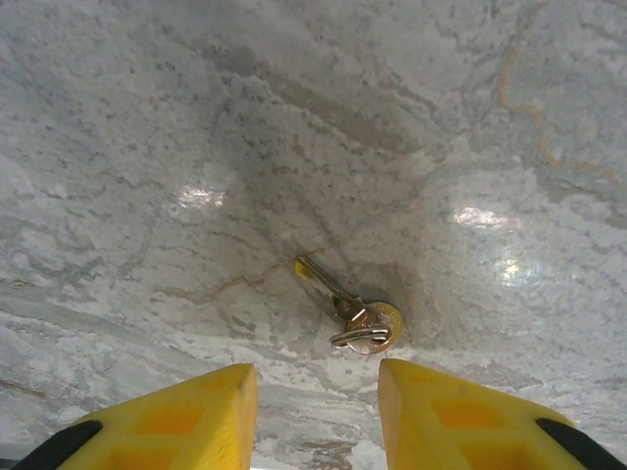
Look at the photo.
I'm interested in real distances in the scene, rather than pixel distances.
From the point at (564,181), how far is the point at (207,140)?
Approximately 7.7 cm.

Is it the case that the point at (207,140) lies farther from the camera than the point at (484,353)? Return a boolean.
False

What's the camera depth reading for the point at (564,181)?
Approximately 8.1 cm.

